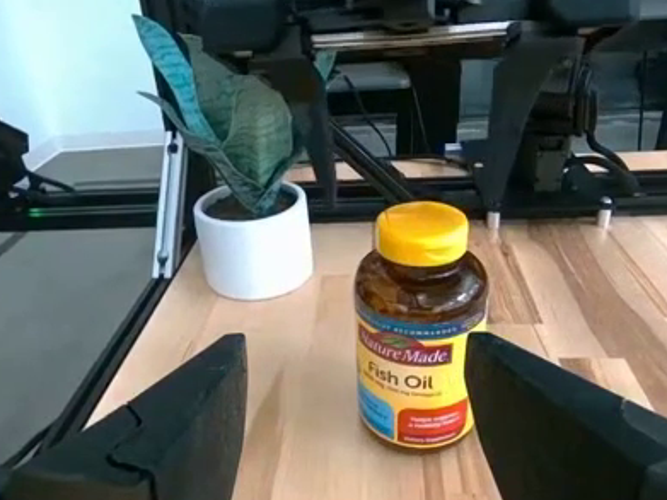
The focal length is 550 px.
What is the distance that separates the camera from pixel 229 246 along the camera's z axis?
444mm

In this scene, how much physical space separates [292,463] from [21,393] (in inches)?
62.76

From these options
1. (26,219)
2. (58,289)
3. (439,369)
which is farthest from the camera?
(58,289)

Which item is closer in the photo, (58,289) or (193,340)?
(193,340)

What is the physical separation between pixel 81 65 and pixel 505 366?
3520 mm

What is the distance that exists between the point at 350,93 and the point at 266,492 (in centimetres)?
69.2

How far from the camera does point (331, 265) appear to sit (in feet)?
1.657

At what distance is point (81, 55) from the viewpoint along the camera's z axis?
307.2 cm

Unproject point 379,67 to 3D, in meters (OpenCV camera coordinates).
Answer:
(0.075, -0.302, 0.924)

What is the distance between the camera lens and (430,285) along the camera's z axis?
0.263 m

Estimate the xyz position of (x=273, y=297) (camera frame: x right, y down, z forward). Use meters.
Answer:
(-0.051, 0.040, 0.465)

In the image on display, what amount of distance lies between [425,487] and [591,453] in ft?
0.822

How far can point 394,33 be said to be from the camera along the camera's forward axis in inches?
9.50

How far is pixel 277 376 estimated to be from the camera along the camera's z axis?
0.378 metres

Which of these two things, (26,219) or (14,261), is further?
(14,261)

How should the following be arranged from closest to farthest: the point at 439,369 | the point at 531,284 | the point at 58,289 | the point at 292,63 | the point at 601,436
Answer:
the point at 601,436
the point at 292,63
the point at 439,369
the point at 531,284
the point at 58,289

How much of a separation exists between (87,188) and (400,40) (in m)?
0.513

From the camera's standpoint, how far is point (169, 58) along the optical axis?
16.04 inches

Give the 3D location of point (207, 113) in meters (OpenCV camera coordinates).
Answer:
(-0.093, -0.101, 0.406)

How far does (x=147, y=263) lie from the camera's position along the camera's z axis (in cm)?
53.1

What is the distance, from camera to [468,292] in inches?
10.42

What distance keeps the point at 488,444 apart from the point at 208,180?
1.600ft

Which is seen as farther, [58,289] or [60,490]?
[58,289]
